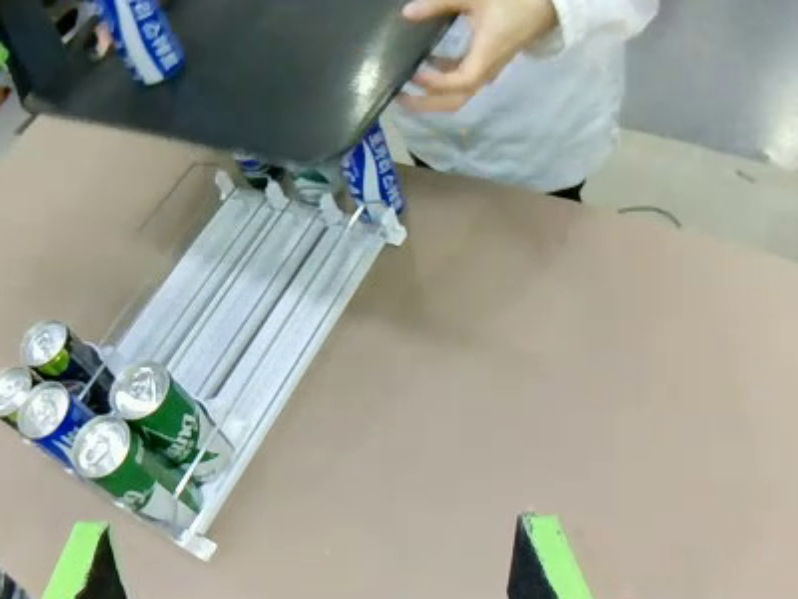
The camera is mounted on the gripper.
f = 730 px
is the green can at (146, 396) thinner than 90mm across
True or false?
True
